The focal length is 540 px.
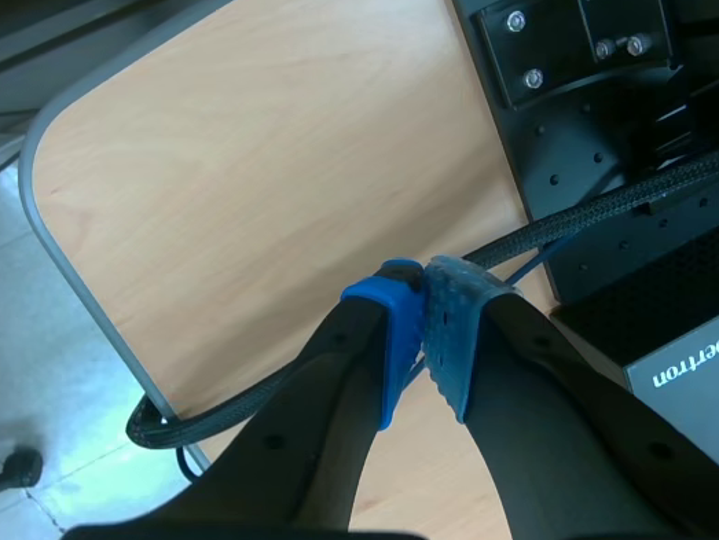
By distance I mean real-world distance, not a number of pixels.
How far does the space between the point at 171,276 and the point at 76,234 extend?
0.051 meters

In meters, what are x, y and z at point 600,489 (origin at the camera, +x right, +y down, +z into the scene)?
(0.031, 0.028, 0.068)

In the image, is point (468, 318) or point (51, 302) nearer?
point (468, 318)

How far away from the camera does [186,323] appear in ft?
0.993

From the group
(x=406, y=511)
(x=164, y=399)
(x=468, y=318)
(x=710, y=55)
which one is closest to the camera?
(x=468, y=318)

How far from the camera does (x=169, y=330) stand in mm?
302

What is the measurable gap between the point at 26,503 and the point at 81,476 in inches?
4.91

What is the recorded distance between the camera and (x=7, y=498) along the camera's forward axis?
44.09 inches

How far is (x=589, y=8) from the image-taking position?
0.873ft

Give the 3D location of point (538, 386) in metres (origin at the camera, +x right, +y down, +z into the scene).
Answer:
(0.028, 0.018, 0.084)

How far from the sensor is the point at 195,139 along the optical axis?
0.905 feet

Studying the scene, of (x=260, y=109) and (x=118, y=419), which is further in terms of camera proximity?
(x=118, y=419)

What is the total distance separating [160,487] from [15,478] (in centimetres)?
27.0

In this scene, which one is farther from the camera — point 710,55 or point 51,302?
point 51,302

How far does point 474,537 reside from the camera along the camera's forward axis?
15.41 inches

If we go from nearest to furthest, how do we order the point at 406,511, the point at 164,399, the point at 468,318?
the point at 468,318 < the point at 164,399 < the point at 406,511

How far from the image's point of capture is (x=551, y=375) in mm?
82

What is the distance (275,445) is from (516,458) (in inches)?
1.74

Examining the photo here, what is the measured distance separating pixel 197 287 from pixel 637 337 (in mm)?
241

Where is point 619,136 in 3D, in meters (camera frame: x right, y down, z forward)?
(0.153, -0.079, 0.312)

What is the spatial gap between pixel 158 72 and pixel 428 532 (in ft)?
1.111

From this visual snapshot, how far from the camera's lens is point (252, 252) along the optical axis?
0.298m

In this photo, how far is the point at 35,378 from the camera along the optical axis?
1055 millimetres
